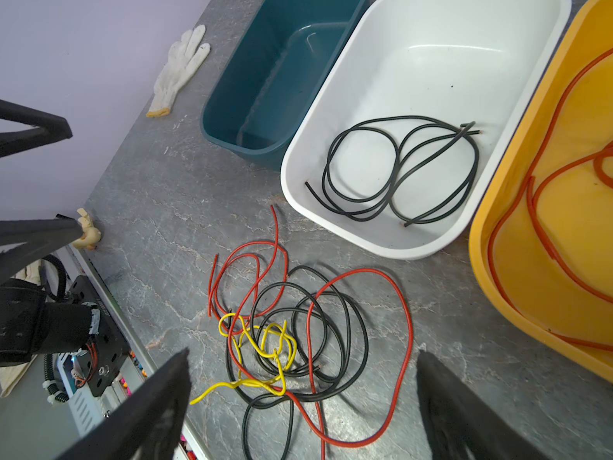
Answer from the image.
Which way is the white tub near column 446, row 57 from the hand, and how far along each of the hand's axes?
Right: 15.8 cm, up: 10.5 cm, forward: 25.7 cm
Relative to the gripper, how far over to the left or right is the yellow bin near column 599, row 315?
Right: 19.8 cm
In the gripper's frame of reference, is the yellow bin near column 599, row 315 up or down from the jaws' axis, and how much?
Down: 4.4 cm
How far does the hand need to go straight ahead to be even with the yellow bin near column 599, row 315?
6.3 cm
